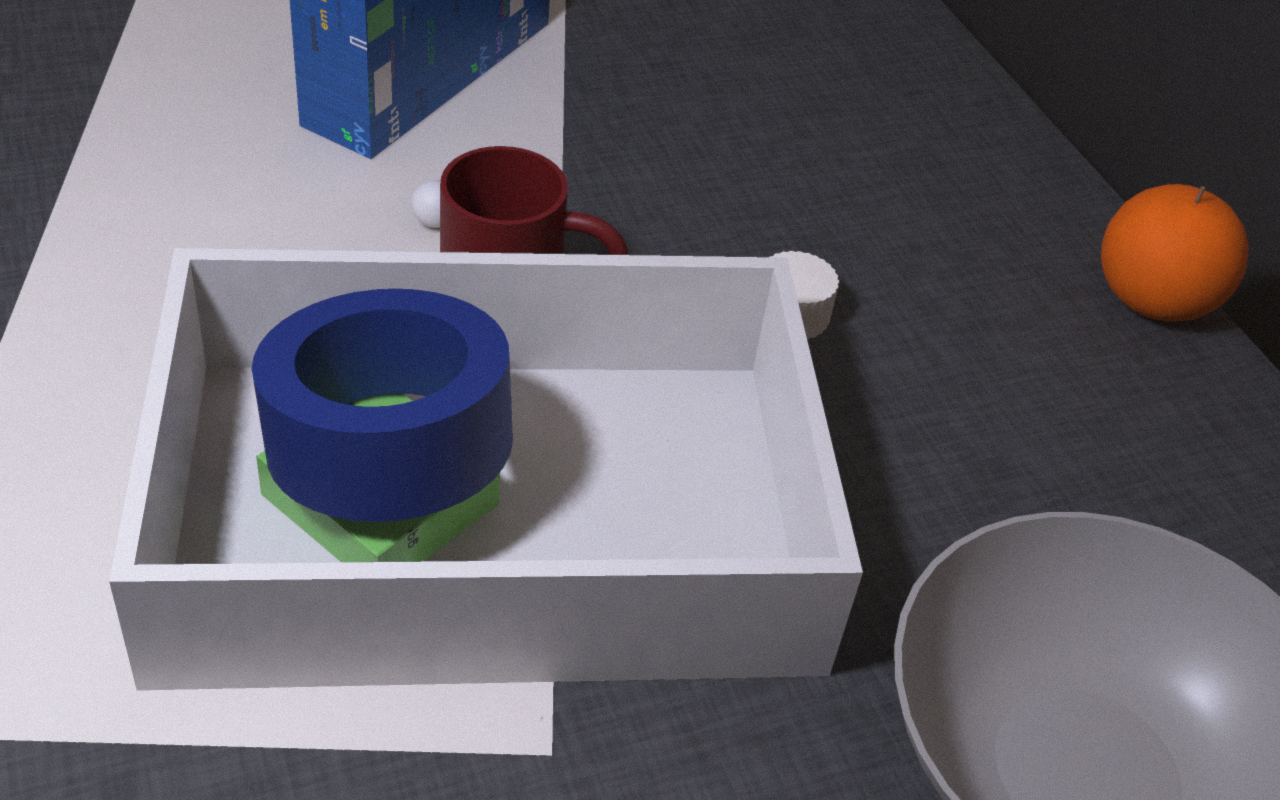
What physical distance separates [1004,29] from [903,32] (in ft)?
0.64

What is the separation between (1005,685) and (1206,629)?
9.3cm

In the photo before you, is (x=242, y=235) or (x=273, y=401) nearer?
(x=273, y=401)

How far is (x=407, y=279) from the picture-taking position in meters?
0.74

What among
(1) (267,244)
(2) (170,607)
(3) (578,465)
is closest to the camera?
(2) (170,607)

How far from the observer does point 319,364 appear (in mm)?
692

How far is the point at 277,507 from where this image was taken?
2.322 feet

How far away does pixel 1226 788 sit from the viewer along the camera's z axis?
0.64 metres

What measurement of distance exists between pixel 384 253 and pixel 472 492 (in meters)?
0.14

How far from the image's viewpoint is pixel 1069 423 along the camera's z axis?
805 millimetres

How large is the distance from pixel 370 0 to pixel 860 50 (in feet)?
1.21

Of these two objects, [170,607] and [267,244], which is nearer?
[170,607]

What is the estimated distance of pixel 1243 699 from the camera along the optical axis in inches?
25.94

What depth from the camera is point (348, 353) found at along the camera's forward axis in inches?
27.67

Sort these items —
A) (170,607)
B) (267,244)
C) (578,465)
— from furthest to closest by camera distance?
(267,244) > (578,465) > (170,607)

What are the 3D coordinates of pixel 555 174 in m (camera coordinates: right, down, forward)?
(-0.044, -0.118, 0.787)

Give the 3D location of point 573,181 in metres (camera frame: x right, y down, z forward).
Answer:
(-0.040, -0.132, 0.911)

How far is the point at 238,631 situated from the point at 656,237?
1.216ft

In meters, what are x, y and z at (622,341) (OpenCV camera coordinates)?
(-0.009, -0.030, 0.782)

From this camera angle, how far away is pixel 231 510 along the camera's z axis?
0.71 metres

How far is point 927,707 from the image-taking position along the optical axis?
2.094 ft

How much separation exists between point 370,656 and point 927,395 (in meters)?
0.34
